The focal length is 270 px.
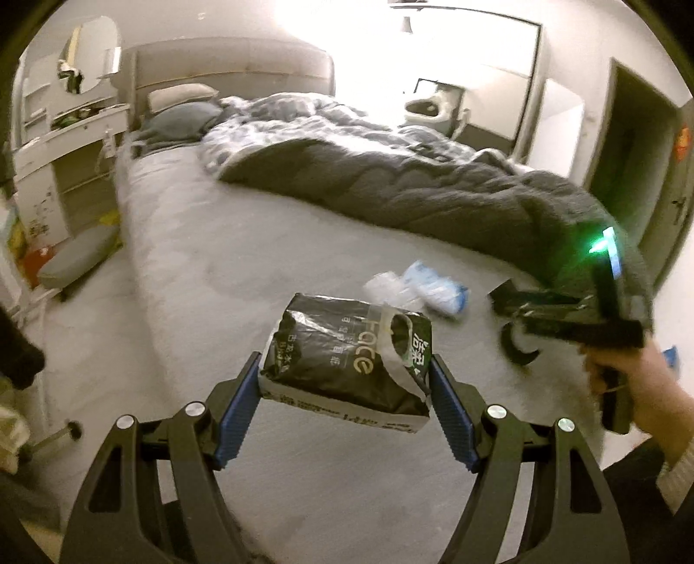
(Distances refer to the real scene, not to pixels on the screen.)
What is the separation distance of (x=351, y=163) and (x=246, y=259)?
0.736 feet

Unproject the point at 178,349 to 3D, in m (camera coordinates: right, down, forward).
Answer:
(-0.152, 0.057, 0.205)

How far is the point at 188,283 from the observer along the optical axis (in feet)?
0.846

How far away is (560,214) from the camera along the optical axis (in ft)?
0.945

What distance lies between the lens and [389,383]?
9.4cm

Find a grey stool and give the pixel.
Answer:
(78,260)

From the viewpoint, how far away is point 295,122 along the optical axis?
108.9 cm

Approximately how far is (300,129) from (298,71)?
40.12 inches

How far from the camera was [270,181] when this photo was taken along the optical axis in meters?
0.439

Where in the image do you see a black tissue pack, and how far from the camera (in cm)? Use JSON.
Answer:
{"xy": [347, 360], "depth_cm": 9.9}

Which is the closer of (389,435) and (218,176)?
(389,435)

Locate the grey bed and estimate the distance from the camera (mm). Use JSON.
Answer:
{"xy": [243, 243], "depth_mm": 317}

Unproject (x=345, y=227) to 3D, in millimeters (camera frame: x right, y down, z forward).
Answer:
(1, -86, 375)

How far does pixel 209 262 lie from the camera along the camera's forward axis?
0.284 m

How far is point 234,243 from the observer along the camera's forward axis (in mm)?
316

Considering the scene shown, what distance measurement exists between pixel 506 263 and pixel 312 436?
1.206 ft

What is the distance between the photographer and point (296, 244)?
32.8cm

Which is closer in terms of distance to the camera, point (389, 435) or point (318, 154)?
point (389, 435)

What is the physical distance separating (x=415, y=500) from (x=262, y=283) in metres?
0.238

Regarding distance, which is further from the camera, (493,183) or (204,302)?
(493,183)
